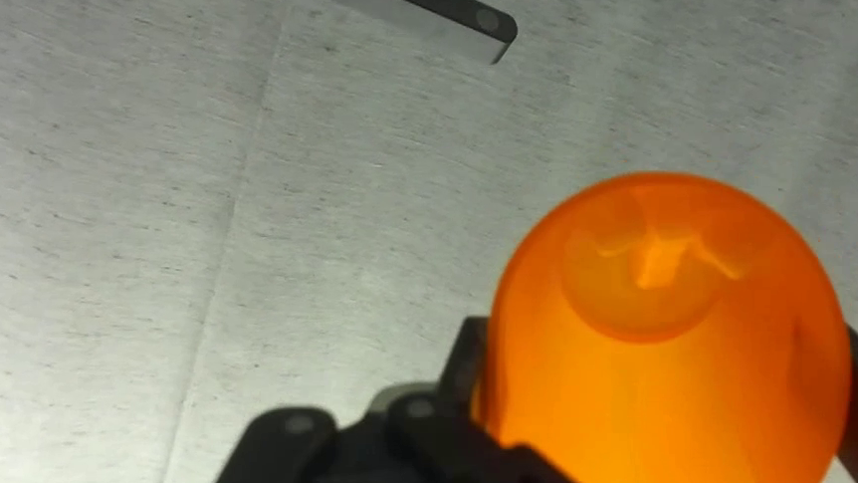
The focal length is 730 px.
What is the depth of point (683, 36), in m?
1.03
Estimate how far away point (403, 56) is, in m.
1.01
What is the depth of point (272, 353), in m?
1.16
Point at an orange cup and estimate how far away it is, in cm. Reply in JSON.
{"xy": [660, 410], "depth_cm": 16.0}
